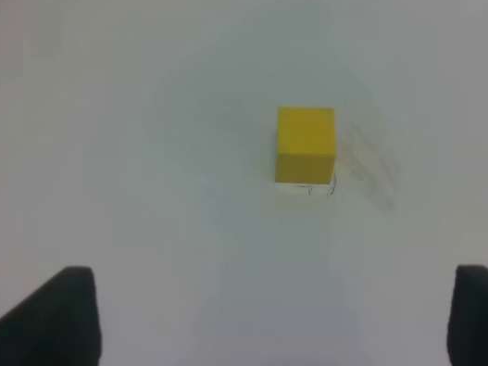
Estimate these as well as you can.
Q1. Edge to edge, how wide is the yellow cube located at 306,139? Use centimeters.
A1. Around 3.8 centimetres, I'd say.

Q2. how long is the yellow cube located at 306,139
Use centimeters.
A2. close to 5.3 centimetres

